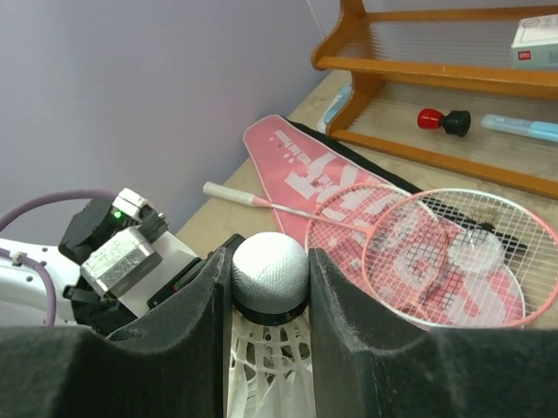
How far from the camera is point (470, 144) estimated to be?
2.102 ft

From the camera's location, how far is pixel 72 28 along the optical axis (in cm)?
66.9

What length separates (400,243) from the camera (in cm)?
57.7

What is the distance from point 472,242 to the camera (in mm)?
512

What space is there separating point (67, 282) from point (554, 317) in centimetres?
51.1

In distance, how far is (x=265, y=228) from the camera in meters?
0.747

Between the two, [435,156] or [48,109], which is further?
[48,109]

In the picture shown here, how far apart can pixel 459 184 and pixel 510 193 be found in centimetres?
7.1

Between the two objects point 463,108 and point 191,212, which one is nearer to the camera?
point 463,108

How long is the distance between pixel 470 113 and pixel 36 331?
746mm

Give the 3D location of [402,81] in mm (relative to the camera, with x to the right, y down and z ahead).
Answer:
(244, -252, 806)

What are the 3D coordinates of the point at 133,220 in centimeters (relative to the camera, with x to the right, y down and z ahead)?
(-9.5, 0.8, 26.6)

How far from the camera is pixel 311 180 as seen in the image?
745 millimetres

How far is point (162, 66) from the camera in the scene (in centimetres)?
77.8

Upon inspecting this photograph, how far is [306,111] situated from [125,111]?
15.23 inches

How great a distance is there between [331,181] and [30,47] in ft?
1.762

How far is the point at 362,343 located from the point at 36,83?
2.504 feet

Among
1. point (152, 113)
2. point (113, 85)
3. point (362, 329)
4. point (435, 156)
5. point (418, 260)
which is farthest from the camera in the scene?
point (152, 113)

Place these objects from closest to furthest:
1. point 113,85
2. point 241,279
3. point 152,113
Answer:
1. point 241,279
2. point 113,85
3. point 152,113

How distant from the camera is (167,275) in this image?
0.282 m

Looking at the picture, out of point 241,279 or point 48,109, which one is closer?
point 241,279

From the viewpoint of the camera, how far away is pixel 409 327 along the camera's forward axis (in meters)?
0.078

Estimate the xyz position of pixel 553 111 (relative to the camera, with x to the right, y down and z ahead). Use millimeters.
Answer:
(408, -144, 603)
